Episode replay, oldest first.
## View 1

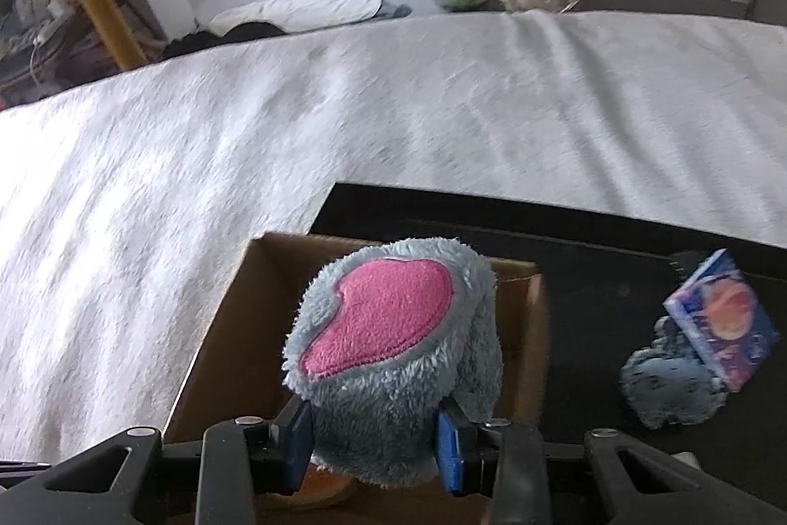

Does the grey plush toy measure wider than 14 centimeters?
No
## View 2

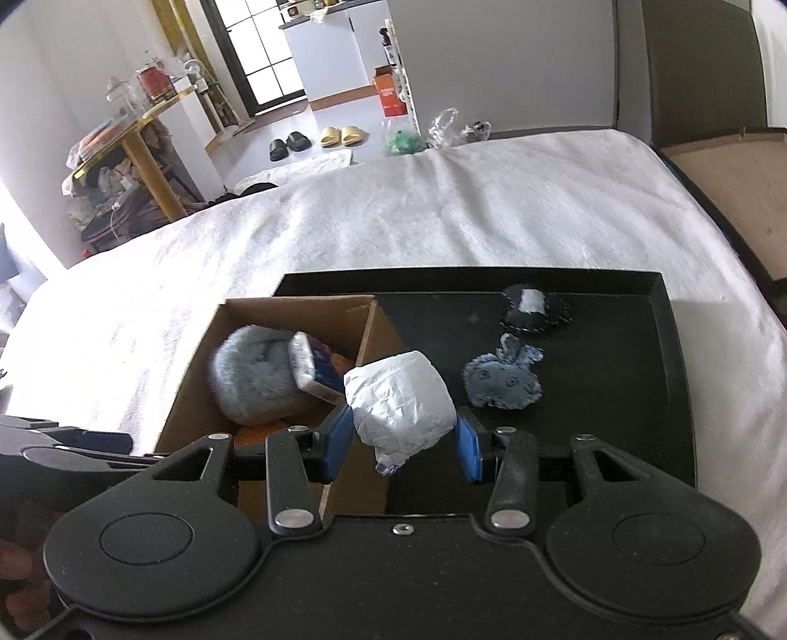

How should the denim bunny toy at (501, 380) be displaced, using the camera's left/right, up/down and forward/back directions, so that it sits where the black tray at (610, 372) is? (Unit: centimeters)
right 9.6, then up 0.4, then back 0.3
